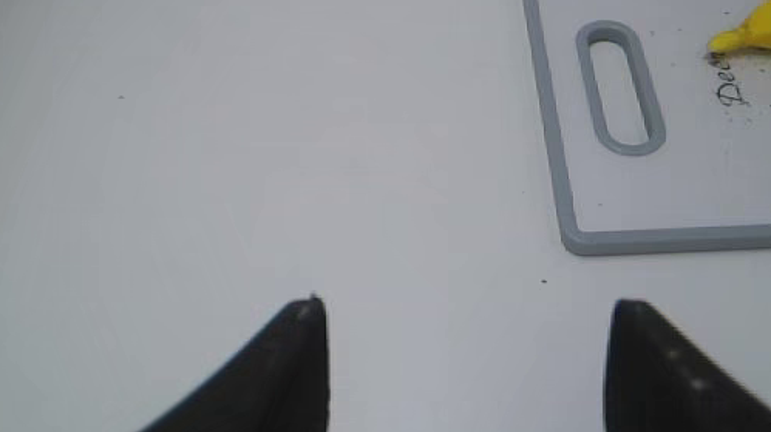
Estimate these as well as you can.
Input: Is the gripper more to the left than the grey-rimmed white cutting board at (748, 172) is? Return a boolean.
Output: True
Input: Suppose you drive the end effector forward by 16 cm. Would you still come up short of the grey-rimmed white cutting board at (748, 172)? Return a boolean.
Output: True
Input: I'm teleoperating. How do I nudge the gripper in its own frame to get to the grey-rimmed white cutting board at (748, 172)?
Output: Right 15.6 cm; down 8.0 cm; forward 28.3 cm
